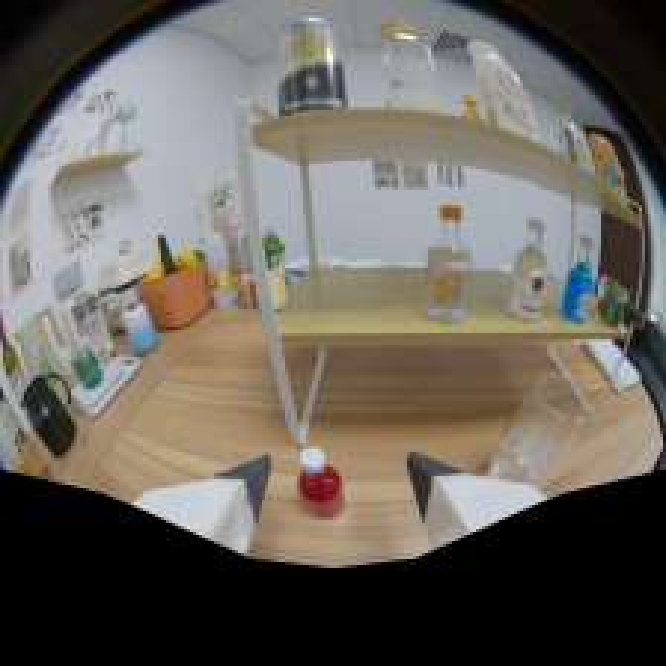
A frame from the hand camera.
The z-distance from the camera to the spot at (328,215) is 1805 mm.
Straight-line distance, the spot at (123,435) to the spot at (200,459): 172 mm.
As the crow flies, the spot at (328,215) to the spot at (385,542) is 1958 mm.
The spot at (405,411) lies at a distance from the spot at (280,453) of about 170 mm.
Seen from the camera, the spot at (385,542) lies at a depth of 178 mm.
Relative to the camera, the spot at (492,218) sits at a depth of 1628 mm.
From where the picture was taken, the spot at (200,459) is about 270 mm away.
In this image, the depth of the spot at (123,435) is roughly 288 mm.
